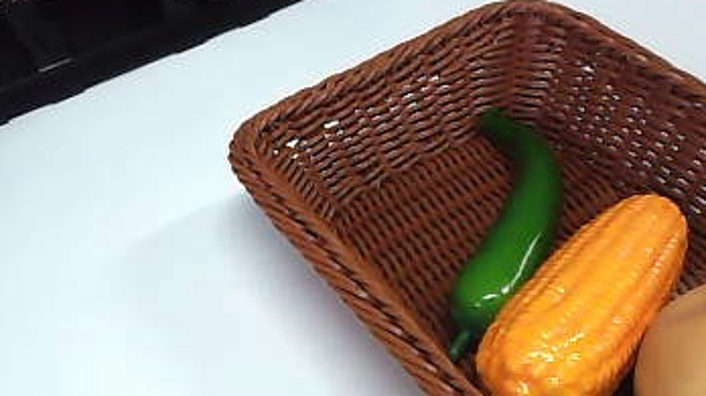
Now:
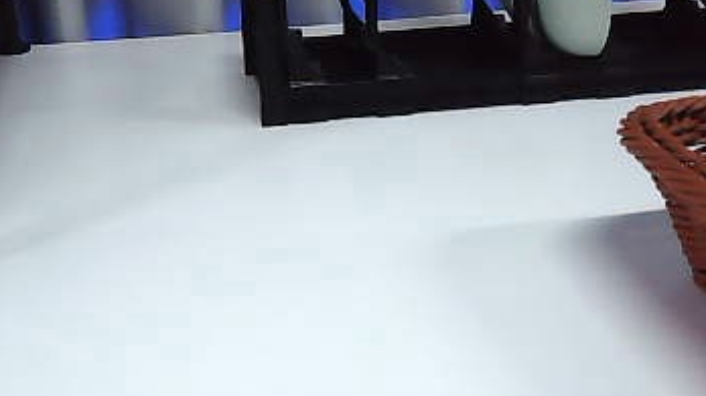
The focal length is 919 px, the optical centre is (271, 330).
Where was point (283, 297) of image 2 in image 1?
[8, 361]
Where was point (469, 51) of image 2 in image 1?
out of view
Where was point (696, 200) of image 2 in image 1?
[287, 226]
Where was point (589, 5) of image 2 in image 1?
out of view
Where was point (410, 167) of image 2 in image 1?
[91, 164]
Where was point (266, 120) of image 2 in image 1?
out of view
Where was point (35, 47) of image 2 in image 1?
out of view
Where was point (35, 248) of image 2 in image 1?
out of view
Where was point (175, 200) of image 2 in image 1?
out of view
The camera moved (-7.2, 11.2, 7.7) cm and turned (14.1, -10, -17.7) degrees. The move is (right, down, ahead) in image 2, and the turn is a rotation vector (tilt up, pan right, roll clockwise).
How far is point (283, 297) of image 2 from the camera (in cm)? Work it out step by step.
Match in image 1: (8, 361)
Lens distortion: small
Corrected for the turn = (8, 361) rotated by (-14.1, 10, 17.7) degrees = (136, 528)
Shift in y = 528 - 297 = 231 px
Pixels from centre = 528 - 330 = 198 px
Depth = (focal length * move down - pixels from centre * move ahead) / shift = (919 * 11.2 - 198 * 7.7) / 231 = (10292.8 - 1524.6) / 231 = 8768.2 / 231 = 38.0 cm
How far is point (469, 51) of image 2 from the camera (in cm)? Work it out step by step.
Match in image 1: out of view, so can't triangulate
Depth by eye ~ 60.0 cm
